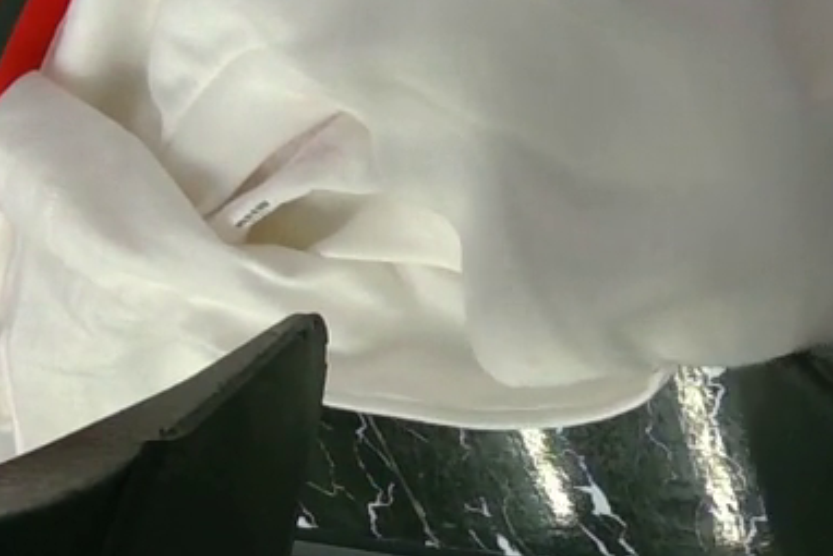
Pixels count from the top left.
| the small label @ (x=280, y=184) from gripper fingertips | 80mm |
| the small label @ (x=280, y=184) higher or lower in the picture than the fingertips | higher |
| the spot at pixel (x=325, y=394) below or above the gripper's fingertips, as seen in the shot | below |
